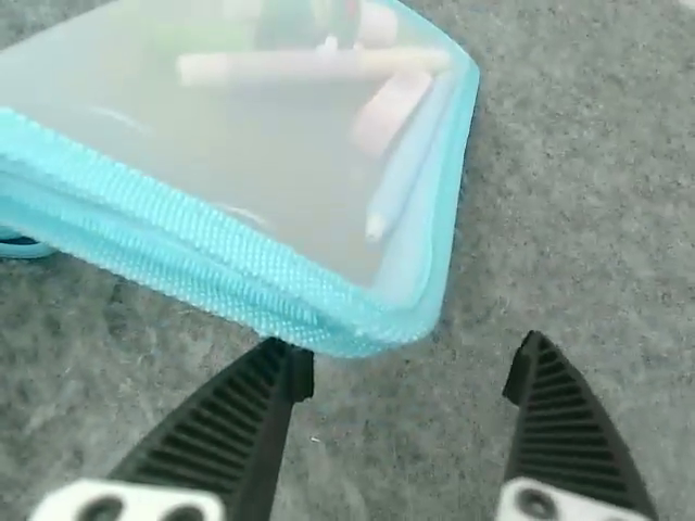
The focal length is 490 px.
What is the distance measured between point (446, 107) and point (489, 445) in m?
0.160

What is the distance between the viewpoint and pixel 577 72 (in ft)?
0.932

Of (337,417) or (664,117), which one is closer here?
(337,417)

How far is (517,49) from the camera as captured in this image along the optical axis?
0.920 feet

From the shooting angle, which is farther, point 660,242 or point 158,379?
point 660,242

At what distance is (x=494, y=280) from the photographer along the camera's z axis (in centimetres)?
23.0

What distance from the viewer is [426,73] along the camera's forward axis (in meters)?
0.255

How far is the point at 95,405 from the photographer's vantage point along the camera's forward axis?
17.9 centimetres

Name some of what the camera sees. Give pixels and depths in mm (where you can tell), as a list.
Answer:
- zipper [197,254]
- pale stick [316,66]: 236 mm
- pink eraser-like block [386,109]: 240 mm
- light blue pen [407,174]: 226 mm
- pouch [250,163]

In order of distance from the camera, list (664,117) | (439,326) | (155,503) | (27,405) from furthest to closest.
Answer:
(664,117)
(439,326)
(27,405)
(155,503)

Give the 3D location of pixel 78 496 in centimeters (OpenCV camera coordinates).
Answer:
(-3.9, 3.3, 6.9)

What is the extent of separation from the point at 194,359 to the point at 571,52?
0.875ft

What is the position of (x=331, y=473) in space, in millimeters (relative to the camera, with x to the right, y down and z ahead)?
(-10, 81, 188)

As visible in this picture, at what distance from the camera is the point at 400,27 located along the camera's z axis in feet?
0.857

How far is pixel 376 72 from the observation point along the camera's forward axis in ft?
0.810

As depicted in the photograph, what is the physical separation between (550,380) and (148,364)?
5.76 inches

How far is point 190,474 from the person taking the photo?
0.079m
